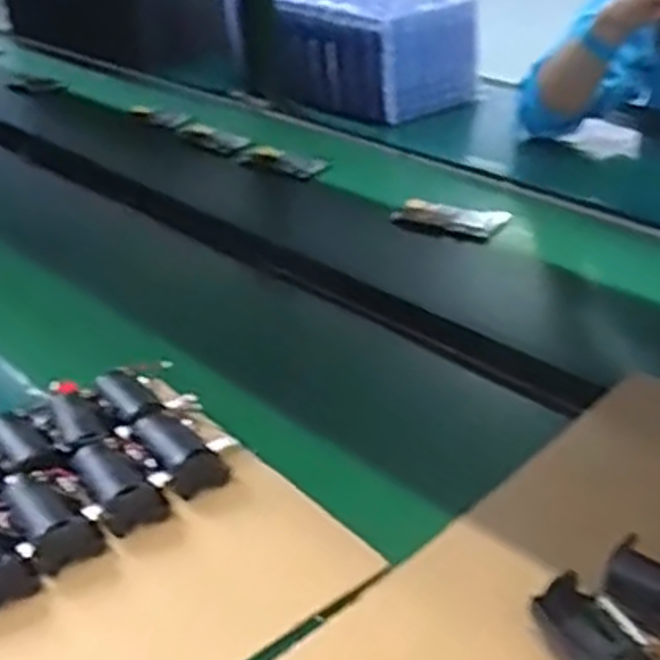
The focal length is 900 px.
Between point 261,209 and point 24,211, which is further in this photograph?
point 261,209

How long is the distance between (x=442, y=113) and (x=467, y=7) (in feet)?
0.520

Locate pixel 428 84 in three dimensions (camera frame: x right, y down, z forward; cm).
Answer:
(14.5, -36.4, 135.9)

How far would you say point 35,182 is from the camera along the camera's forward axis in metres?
1.204

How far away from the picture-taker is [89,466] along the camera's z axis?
2.076 feet

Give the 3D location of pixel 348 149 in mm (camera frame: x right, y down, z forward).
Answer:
(28, -264, 1336)

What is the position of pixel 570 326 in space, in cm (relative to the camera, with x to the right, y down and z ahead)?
(34.7, -0.4, 131.7)

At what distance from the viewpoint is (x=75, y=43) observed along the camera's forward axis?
177.1 cm

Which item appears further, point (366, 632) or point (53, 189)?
point (53, 189)

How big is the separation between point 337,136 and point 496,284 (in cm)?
32.2

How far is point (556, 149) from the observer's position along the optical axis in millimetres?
1355

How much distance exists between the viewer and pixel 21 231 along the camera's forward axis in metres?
1.222

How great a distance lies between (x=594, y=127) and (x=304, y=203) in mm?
460

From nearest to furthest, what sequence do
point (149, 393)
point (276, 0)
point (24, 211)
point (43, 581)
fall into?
point (43, 581) → point (149, 393) → point (24, 211) → point (276, 0)

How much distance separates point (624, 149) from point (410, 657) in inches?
37.92

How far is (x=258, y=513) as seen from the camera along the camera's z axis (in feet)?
2.155

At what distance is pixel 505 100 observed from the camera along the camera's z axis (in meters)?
1.435

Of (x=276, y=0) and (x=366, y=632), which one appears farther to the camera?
(x=276, y=0)

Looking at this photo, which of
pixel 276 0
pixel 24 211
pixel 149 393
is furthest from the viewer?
pixel 276 0

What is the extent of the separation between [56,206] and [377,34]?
50.9cm

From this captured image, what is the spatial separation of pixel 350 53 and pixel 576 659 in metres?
1.004

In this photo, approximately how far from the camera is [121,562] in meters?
0.615

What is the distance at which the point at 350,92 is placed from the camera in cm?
135.6
